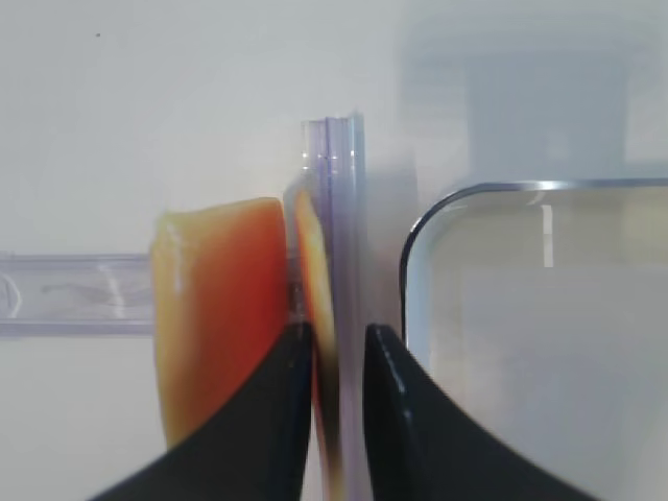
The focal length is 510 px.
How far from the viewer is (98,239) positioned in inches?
8.34

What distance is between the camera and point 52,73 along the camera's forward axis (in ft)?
0.665

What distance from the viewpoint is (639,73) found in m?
0.169

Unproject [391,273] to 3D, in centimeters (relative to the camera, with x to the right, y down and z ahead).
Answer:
(2.2, 1.8, 19.5)

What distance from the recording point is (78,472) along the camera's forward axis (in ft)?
0.770

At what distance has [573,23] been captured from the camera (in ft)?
0.558

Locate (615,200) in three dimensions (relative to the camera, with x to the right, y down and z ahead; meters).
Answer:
(0.096, -0.009, 0.177)

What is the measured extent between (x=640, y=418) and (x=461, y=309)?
0.248 ft

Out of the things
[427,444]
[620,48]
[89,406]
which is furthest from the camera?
[89,406]

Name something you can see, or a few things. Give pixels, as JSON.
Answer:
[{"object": "cheese slice", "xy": [314, 262]}]

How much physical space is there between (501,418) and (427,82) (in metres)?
0.130

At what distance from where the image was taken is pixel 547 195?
180 millimetres

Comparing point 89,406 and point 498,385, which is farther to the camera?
point 89,406

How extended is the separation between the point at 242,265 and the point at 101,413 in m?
0.139

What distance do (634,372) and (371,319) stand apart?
0.318ft

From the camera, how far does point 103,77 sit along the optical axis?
19.9 cm

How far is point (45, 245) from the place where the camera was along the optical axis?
0.710 feet

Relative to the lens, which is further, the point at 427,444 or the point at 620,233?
the point at 620,233
